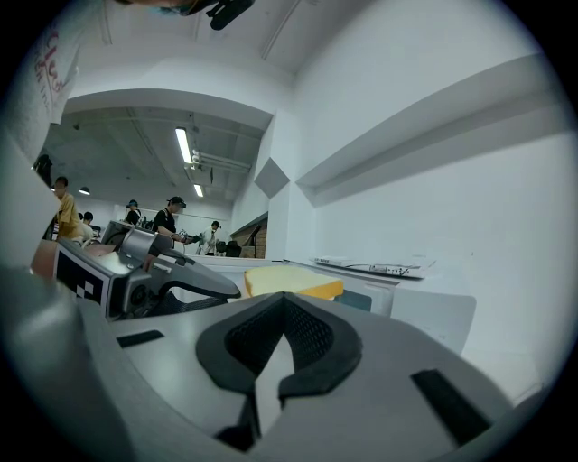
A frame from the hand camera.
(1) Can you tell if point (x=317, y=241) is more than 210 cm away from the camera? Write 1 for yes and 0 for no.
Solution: 0
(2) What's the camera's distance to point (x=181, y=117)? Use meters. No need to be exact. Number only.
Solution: 1.82
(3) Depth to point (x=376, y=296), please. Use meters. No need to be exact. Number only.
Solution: 0.18
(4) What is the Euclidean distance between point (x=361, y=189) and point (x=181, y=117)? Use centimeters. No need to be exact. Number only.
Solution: 335
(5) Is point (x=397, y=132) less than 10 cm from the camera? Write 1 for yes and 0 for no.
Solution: 0
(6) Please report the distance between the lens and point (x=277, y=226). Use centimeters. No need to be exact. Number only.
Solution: 96
